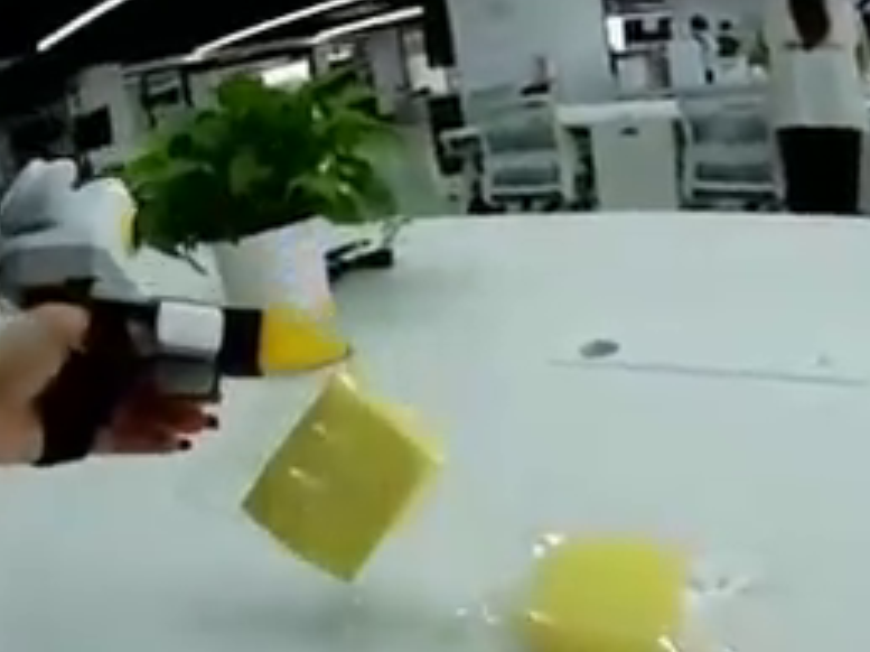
Trimming the image upward from its lower edge, which of the yellow silicone block at pixel 354,465 or the potted plant is the first to be trimmed off?
Answer:
the yellow silicone block
To touch the yellow silicone block at pixel 354,465, would the camera have to travel farther than the potted plant is from it?
Answer:
no
Suppose the photo fades out column by column, beginning on the right. Is the potted plant gone before the middle of the picture?
Answer:
no
For someone behind the camera facing the same way, is the potted plant on their right-hand side?
Answer:
no
